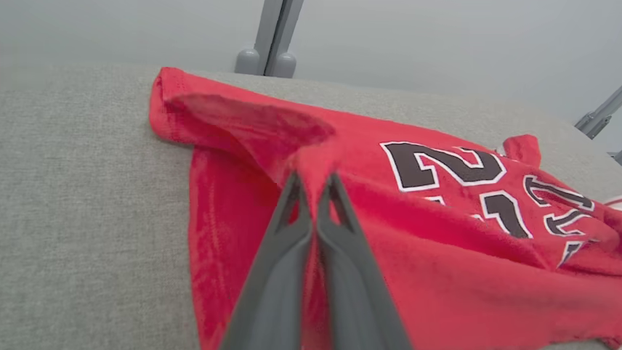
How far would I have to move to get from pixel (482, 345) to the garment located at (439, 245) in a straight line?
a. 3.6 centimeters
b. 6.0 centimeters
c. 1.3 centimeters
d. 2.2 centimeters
b
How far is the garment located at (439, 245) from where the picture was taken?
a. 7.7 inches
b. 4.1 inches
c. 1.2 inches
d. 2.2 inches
a
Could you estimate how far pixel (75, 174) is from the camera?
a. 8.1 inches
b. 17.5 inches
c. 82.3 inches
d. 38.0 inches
a
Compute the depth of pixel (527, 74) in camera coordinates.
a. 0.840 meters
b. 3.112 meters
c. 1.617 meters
a
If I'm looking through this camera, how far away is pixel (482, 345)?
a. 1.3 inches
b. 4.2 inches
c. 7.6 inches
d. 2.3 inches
c
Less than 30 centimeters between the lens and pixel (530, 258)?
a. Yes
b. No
a
